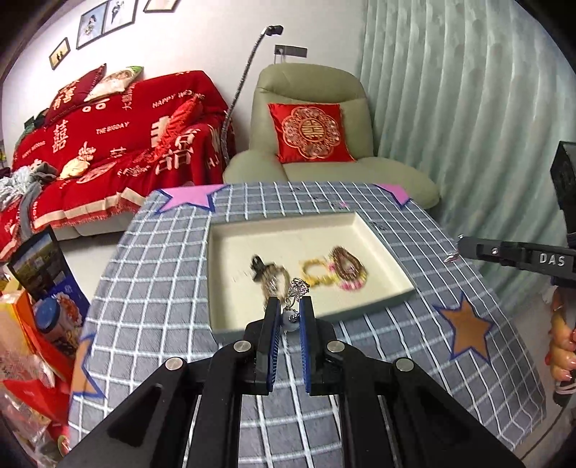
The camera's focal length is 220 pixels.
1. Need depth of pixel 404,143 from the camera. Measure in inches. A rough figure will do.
I'd estimate 44 in.
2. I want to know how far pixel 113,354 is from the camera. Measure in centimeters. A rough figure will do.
Its depth is about 20 cm.
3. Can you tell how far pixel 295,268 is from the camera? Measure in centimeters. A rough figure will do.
About 35 cm from the camera.
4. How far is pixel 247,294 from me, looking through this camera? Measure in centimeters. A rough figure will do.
Around 30 cm.
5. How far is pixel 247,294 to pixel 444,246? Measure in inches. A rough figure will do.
They're about 18 in apart.
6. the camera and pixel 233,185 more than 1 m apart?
No
